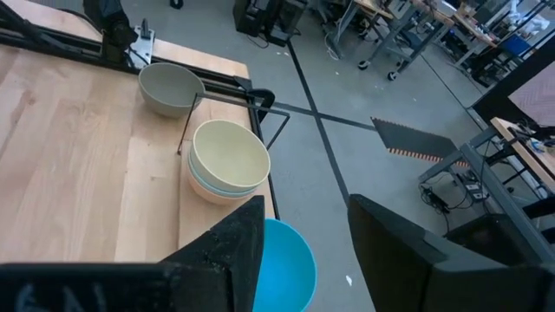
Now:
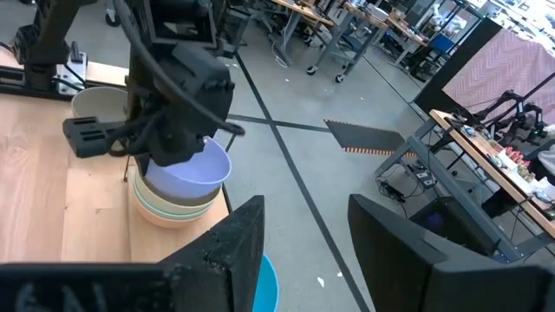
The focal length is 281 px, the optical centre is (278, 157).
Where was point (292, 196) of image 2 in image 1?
[329, 191]
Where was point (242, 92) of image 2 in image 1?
[290, 81]
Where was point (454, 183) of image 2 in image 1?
[510, 200]
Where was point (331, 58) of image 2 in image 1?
[386, 54]
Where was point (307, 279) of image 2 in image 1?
[334, 277]
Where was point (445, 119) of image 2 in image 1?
[508, 129]
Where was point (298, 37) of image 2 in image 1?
[353, 30]
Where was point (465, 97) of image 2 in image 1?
[535, 107]
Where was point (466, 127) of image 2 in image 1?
[533, 141]
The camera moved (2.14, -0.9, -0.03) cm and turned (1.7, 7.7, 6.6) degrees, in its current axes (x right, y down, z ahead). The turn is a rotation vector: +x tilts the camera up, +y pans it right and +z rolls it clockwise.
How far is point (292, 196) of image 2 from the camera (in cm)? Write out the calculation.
Same point in image 1: (329, 191)
Lens distortion: small
With the camera's turn undone = (329, 191) rotated by (-1.7, -7.7, -6.6) degrees = (295, 195)
Disparity in x = 295 - 292 = 3 px, too small to triangulate
Depth by eye ≈ 209.5 cm
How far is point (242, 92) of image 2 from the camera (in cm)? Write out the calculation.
Same point in image 1: (290, 81)
Lens distortion: small
With the camera's turn undone = (290, 81) rotated by (-1.7, -7.7, -6.6) degrees = (244, 91)
Disparity in x = 244 - 242 = 2 px, too small to triangulate
Depth by eye ≈ 278.9 cm
